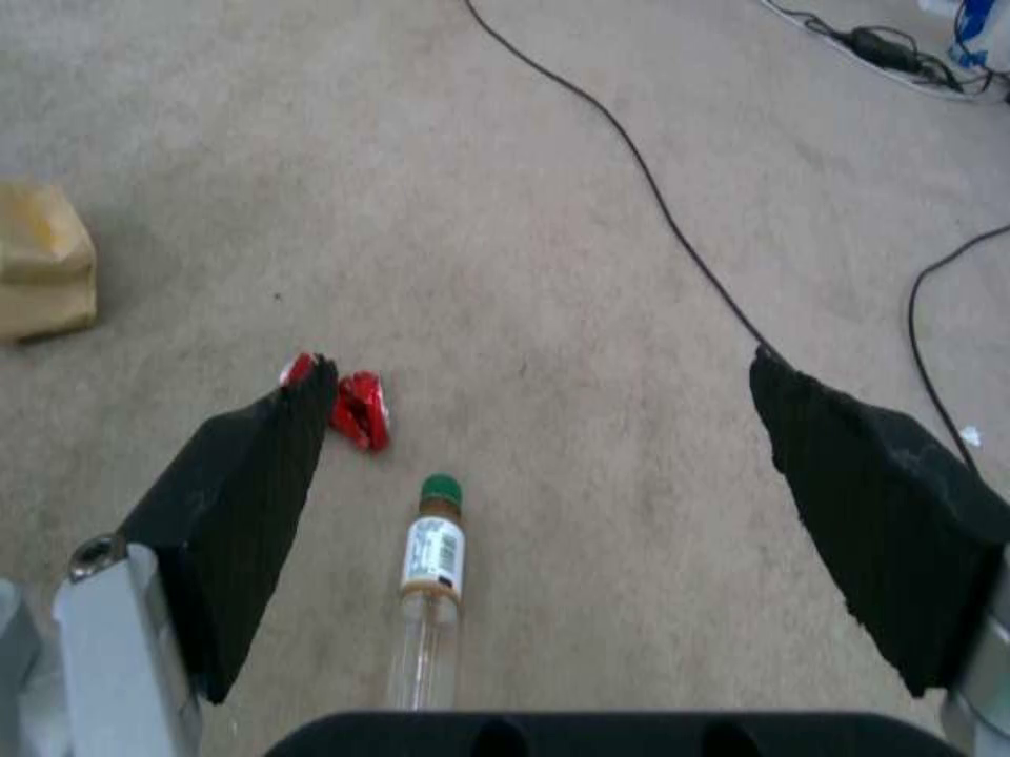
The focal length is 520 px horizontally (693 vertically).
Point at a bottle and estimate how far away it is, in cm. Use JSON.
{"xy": [422, 676], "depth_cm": 43.2}
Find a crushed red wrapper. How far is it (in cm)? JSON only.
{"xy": [359, 413], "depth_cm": 52.0}
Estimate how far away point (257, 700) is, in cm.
40.6
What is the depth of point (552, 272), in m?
0.723
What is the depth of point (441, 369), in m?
0.606
